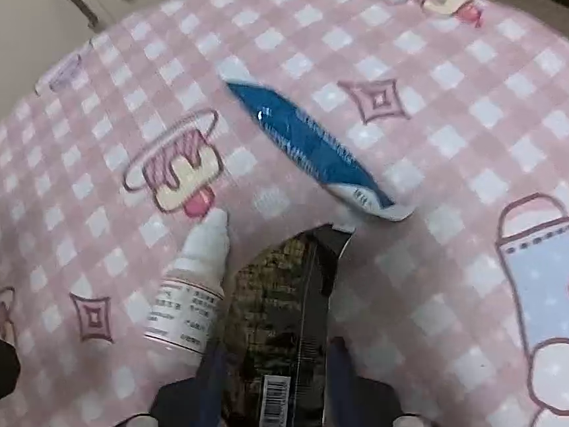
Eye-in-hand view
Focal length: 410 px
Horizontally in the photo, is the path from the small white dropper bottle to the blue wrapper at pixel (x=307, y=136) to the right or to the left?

right

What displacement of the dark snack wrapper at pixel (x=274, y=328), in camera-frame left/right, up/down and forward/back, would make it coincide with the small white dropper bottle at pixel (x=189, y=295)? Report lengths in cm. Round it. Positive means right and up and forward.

(-3, +1, +1)

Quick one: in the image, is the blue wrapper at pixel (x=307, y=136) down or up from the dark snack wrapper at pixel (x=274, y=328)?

up

